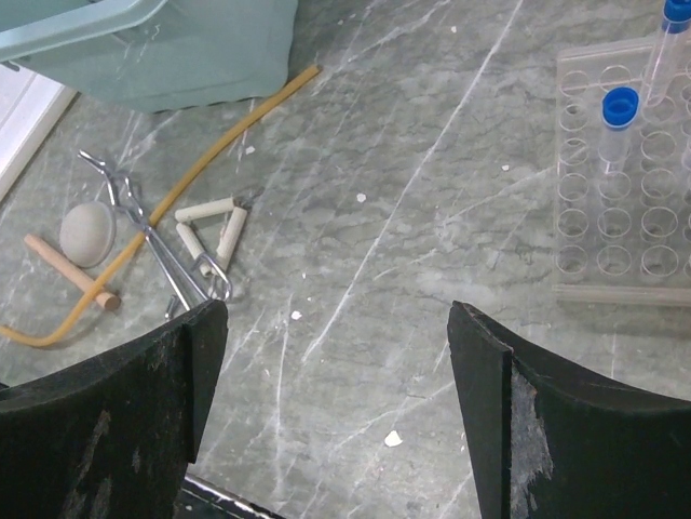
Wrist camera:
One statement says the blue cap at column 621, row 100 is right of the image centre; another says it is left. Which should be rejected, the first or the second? the second
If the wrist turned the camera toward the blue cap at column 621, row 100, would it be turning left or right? right
